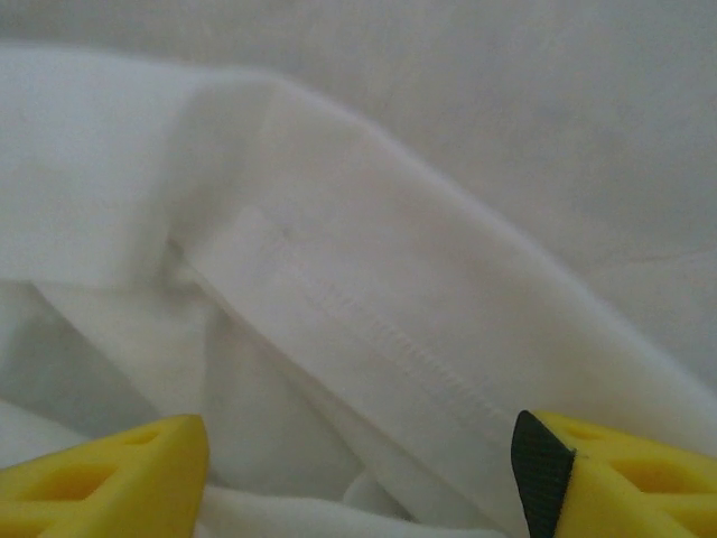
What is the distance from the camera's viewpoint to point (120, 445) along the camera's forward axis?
76 mm

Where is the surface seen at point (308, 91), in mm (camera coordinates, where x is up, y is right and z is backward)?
(46, -12, -113)

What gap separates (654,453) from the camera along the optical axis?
71 millimetres

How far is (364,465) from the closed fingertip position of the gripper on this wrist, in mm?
24

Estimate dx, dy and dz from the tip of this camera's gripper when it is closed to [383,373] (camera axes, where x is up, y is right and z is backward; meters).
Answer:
(0.009, 0.006, -0.017)

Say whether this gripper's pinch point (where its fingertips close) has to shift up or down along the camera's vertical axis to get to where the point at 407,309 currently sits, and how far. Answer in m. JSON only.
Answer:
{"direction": "up", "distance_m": 0.025}

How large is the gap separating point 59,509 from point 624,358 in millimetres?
110

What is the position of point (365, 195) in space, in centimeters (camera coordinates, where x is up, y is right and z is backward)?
(1.9, 0.3, -11.1)

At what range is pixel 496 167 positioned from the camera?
105 mm

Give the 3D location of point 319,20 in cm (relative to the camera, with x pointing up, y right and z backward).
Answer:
(6.5, -0.9, -11.3)

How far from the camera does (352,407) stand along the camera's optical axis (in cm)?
11.0

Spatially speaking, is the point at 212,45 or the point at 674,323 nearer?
the point at 674,323

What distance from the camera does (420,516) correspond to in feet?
0.35

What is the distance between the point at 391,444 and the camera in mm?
109

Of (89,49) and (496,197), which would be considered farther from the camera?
(89,49)

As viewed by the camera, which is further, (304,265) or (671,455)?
(304,265)

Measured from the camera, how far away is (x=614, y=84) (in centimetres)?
10.0

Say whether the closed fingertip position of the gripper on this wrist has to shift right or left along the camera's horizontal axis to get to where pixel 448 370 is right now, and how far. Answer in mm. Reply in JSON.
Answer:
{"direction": "right", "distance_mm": 22}

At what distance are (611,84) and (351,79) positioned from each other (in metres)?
0.06

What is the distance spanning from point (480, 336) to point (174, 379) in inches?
3.15

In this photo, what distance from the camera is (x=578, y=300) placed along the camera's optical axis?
10.2cm

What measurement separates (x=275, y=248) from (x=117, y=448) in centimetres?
5.8

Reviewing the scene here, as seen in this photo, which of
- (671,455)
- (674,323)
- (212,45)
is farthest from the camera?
(212,45)

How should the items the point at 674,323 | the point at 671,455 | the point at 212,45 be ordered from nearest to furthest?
the point at 671,455 → the point at 674,323 → the point at 212,45

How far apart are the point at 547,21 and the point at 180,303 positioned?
114 millimetres

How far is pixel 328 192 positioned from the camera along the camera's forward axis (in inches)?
4.40

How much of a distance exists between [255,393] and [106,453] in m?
0.05
